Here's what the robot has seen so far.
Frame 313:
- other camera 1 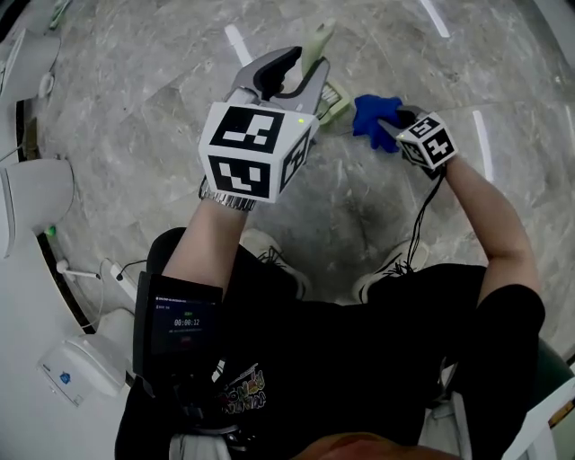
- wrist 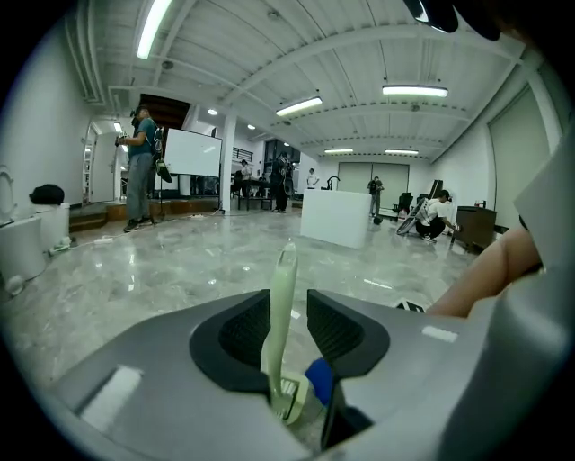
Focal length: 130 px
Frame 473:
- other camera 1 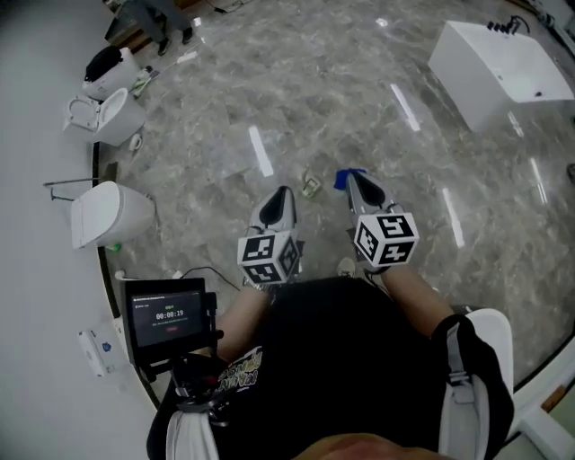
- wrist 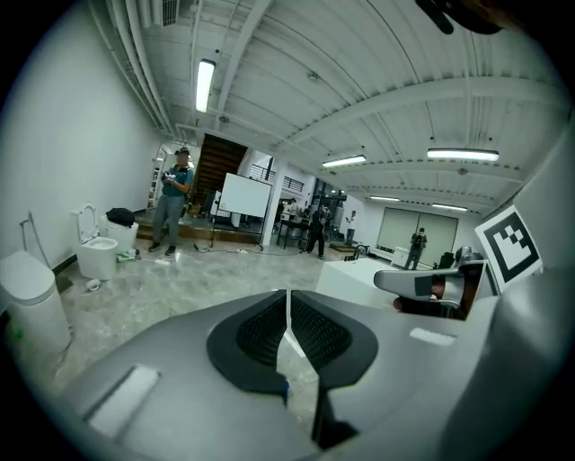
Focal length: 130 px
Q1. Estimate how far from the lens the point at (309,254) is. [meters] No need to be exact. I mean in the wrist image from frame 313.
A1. 1.1 m

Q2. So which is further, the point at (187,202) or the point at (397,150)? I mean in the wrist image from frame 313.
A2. The point at (397,150)

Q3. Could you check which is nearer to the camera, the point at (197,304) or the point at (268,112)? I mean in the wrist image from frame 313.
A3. The point at (197,304)

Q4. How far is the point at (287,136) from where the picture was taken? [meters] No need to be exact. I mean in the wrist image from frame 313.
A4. 4.4 m

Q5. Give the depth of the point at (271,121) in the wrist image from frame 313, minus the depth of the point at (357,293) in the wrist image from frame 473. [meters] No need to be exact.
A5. 2.3 m

